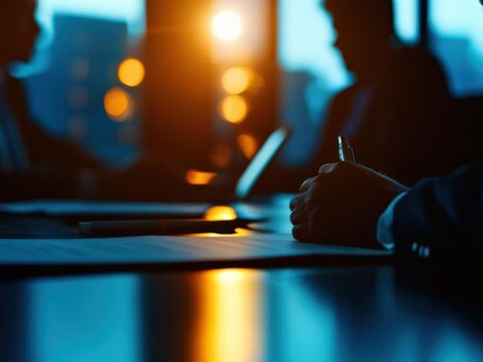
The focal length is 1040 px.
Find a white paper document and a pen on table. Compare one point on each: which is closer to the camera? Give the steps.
White paper document: at (145, 252), depth ≈ 67.5 cm
Pen on table: at (157, 227), depth ≈ 82.3 cm
Depths: 67.5 < 82.3
Answer: white paper document
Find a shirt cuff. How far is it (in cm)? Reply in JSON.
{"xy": [387, 224], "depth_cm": 71.0}
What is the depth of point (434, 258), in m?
0.670
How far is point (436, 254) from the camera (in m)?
0.666
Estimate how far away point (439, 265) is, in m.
0.672
